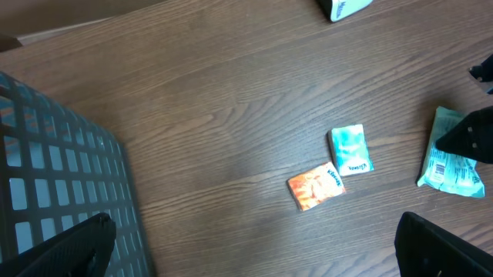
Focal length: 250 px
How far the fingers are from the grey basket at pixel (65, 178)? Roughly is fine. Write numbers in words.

Two hundred forty-four millimetres

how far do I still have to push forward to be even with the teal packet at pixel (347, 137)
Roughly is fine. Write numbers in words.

Two hundred seventy-six millimetres

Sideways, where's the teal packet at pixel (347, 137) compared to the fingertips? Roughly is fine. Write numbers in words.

Right by one hundred fifty-three millimetres

